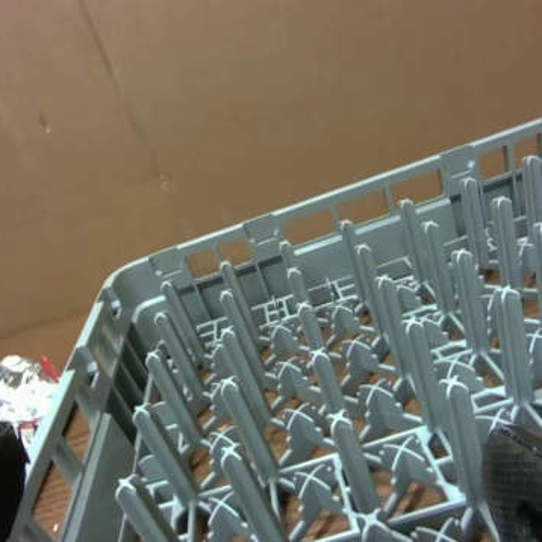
How far should the hand move laterally to line up with the rack near [380, 395]?
right 0.078 metres
Question for the scene: gripper goes 0.1 metres ahead in its facing direction — is the rack near [380, 395] still beyond it? Answer yes or no.
yes
